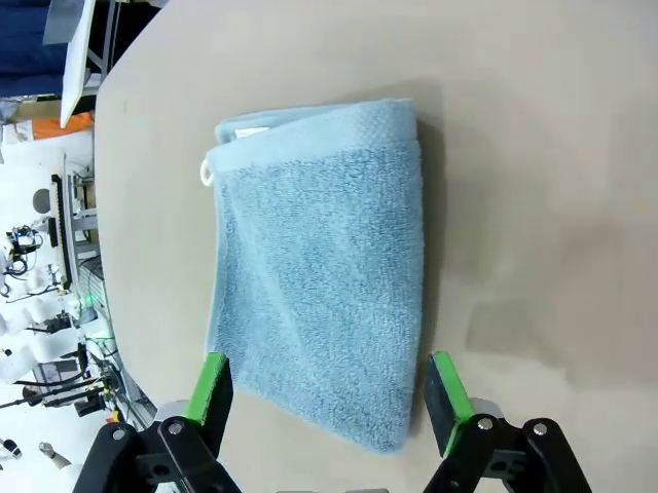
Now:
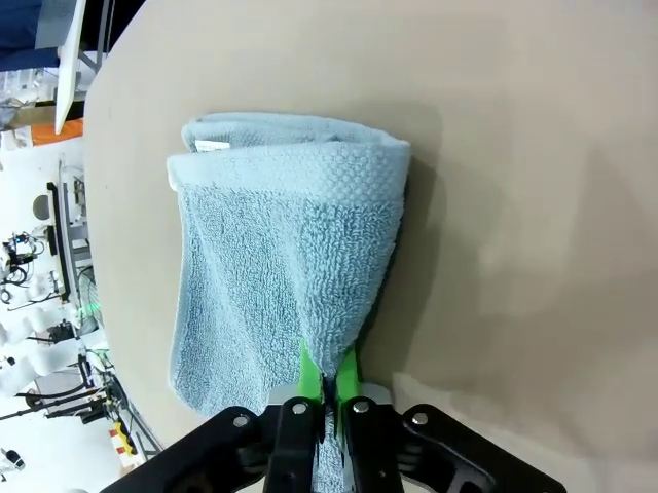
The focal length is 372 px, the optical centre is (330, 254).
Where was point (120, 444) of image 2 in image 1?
hidden
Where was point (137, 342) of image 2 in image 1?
[144, 318]
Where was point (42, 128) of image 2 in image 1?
[44, 123]
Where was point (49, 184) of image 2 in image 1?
[54, 176]
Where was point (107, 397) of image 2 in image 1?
[104, 387]
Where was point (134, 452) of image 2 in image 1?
hidden
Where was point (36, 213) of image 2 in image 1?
[36, 206]
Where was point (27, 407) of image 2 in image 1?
[23, 397]
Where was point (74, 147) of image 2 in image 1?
[74, 142]
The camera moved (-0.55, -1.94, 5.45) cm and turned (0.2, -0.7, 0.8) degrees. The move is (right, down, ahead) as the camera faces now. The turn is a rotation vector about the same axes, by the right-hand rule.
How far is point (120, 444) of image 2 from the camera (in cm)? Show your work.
Match in image 1: hidden, so can't triangulate
Depth ≈ 143.2 cm
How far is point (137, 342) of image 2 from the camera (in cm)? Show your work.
Match in image 1: (144, 318)
Lens distortion: too large to triangulate
Depth ≈ 45.6 cm
